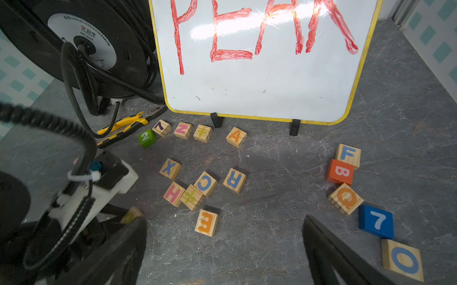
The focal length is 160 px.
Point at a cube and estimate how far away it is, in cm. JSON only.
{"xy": [146, 139], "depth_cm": 35.3}
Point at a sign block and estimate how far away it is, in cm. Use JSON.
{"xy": [207, 222], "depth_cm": 24.6}
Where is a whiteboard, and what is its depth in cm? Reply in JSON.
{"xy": [278, 65], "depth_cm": 27.4}
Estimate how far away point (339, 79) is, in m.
0.26
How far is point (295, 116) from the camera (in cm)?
29.4
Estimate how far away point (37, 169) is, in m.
0.39
